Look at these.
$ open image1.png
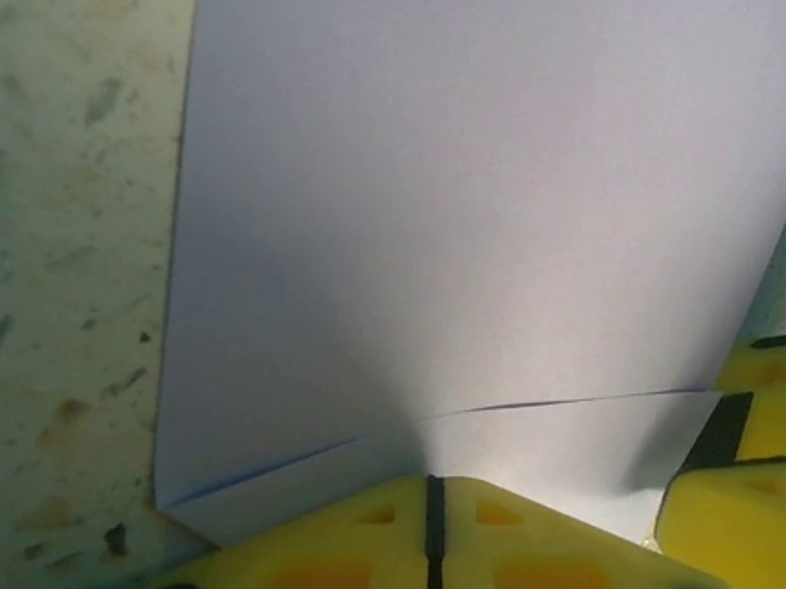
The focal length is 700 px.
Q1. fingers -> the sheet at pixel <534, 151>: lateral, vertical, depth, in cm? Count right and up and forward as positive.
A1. (+1.1, +4.6, +1.3)

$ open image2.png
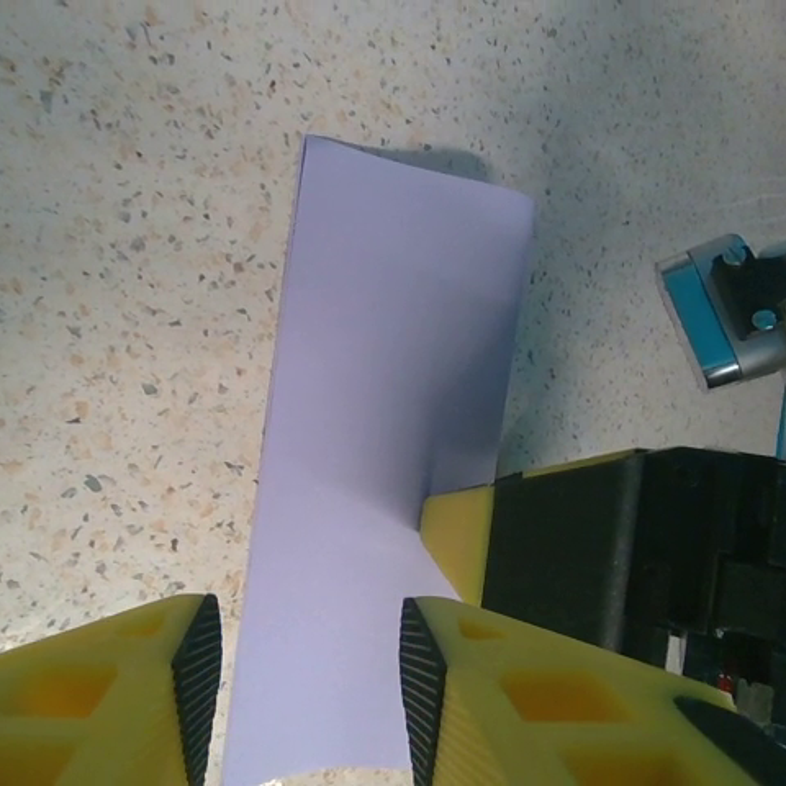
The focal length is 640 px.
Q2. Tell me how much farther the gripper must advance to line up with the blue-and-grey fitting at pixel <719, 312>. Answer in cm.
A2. 10.3

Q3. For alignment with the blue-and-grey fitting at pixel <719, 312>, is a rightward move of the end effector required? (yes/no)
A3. Yes.

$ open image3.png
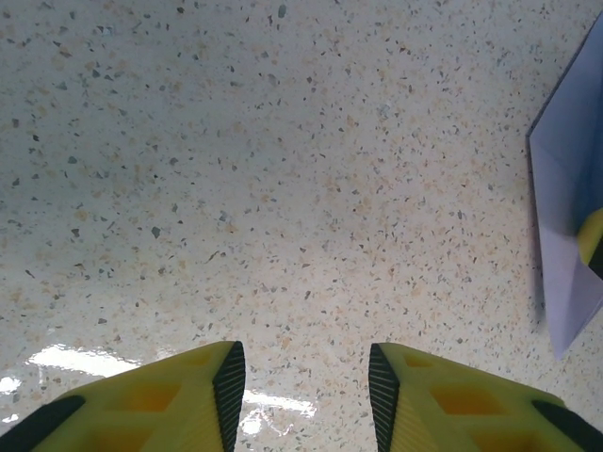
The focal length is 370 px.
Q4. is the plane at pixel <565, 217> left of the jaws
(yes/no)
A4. No.

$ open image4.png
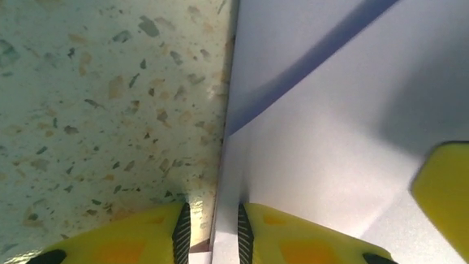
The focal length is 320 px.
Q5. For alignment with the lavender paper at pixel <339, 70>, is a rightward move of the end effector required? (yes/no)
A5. Yes.

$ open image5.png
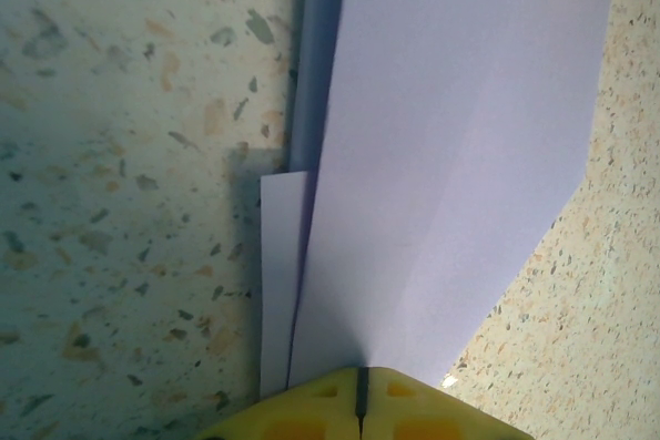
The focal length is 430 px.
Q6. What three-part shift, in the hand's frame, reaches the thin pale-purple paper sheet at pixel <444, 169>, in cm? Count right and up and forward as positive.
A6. (+1.7, +4.4, +1.9)

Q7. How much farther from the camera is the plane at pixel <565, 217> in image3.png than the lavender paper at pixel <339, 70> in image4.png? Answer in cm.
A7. 14.6

